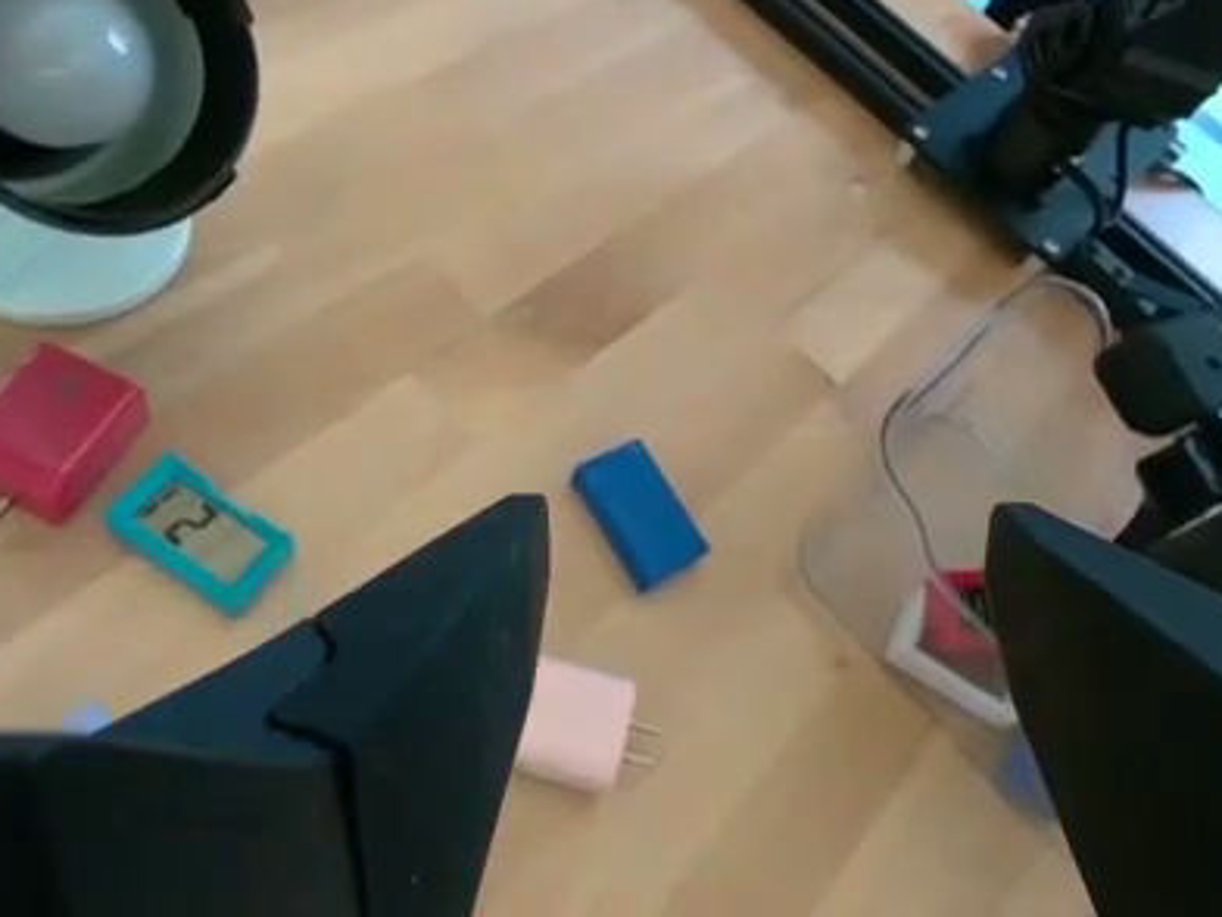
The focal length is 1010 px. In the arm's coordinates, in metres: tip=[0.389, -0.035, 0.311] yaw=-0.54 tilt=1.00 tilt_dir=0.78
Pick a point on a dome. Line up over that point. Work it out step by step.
Dome: at (54, 92)
Where the gripper would land: (388, 897)
Offset right in the image ≈ -0.158 m
Offset up in the image ≈ 0.212 m
Image right, in the arm's axes = (cos(yaw), sin(yaw)) = (cos(-0.54), sin(-0.54)) = (0.858, -0.514)
Image up, in the arm's axes = (-sin(yaw), cos(yaw)) = (0.514, 0.858)
Move = offset right · image right + offset up · image up = -0.158 · (0.858, -0.514) + 0.212 · (0.514, 0.858) = (-0.027, 0.263) m
New position = tip + move = (0.389, -0.035) + (-0.027, 0.263) = (0.362, 0.228) m
Length of the move = √((-0.027)² + 0.263²) = 0.264 m
Lined up before moving (within 0.02 m)? 0.264 ≥ 0.02, so no
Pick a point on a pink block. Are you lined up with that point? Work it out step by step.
Pink block: at (578, 725)
Where the gripper would land: (388, 897)
Offset right in the image ≈ 0.058 m
Offset up in the image ≈ 0.058 m
Image right, in the arm's axes = (cos(yaw), sin(yaw)) = (cos(-0.54), sin(-0.54)) = (0.858, -0.514)
Image up, in the arm's axes = (-sin(yaw), cos(yaw)) = (0.514, 0.858)
Move = offset right · image right + offset up · image up = 0.058 · (0.858, -0.514) + 0.058 · (0.514, 0.858) = (0.080, 0.020) m
New position = tip + move = (0.389, -0.035) + (0.080, 0.020) = (0.469, -0.015) m
Length of the move = √(0.080² + 0.020²) = 0.082 m
Lined up (within 0.02 m)? 0.082 ≥ 0.02, so no
